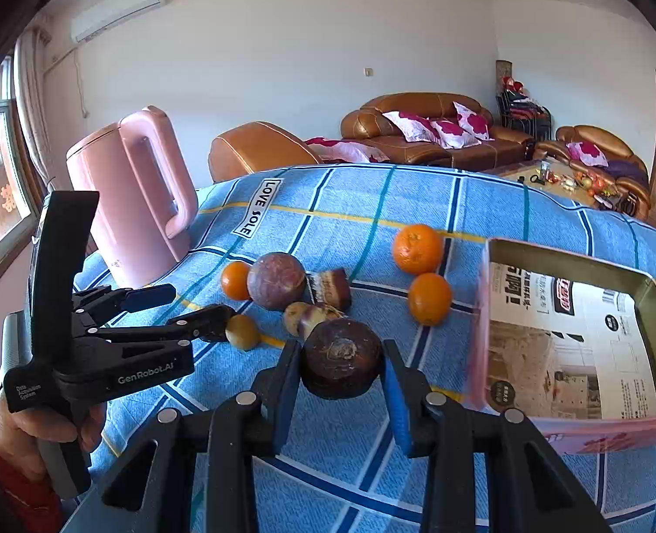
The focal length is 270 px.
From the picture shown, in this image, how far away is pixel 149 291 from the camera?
0.639 feet

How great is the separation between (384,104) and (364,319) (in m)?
2.53

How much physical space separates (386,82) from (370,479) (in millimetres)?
2969

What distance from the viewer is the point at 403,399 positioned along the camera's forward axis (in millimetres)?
73

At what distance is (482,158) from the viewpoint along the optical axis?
1923 millimetres

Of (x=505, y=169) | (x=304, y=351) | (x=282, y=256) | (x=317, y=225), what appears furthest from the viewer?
(x=505, y=169)

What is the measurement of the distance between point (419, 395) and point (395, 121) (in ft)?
7.65

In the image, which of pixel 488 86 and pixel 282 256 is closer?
pixel 282 256

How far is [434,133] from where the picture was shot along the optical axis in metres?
1.91

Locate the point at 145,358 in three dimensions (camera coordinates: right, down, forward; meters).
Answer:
(-0.095, 0.046, 0.108)

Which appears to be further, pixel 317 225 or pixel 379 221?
pixel 317 225

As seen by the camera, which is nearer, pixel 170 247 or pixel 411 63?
pixel 170 247

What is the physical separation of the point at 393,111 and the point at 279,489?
8.230 feet

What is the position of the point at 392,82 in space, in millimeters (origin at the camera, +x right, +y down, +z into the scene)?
(641, -1921, 2247)

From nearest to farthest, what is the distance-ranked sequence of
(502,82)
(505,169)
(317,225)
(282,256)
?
(282,256) → (317,225) → (505,169) → (502,82)

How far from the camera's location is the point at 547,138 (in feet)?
8.04

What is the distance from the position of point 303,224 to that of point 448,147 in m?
2.15

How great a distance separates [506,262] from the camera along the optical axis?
0.642 feet

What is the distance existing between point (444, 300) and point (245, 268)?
172 mm

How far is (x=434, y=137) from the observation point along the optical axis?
1.88 meters

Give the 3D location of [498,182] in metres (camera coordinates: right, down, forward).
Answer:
(0.184, -0.094, 0.239)

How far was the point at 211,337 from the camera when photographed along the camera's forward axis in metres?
0.20

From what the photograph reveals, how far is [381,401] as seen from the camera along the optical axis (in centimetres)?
14.6
